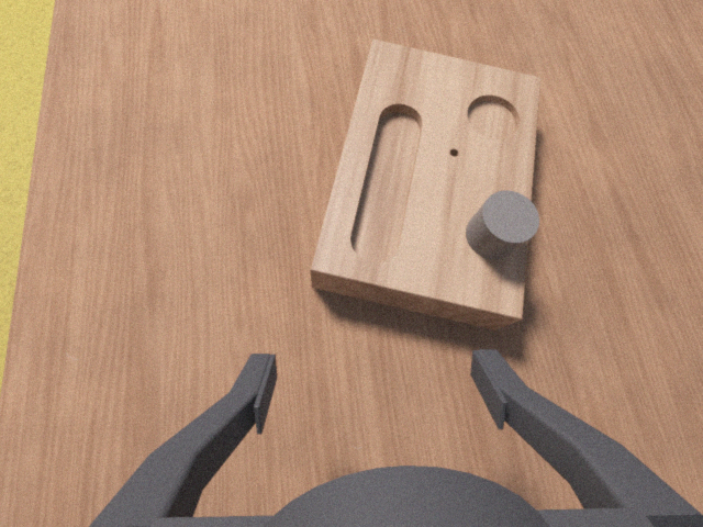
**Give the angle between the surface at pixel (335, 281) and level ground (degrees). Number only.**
90

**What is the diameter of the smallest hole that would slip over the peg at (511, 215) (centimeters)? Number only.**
3.1

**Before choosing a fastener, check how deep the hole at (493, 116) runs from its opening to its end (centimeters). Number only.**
0.6

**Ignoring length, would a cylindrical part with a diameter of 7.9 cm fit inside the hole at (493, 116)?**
No

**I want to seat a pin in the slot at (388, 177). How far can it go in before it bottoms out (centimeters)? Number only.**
0.8

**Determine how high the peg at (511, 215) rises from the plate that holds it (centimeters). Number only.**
2.7

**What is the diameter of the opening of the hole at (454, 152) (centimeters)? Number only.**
0.6

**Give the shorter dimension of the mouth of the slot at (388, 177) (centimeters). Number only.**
2.9

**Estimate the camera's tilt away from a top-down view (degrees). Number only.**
19

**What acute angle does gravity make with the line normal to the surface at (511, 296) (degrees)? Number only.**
0

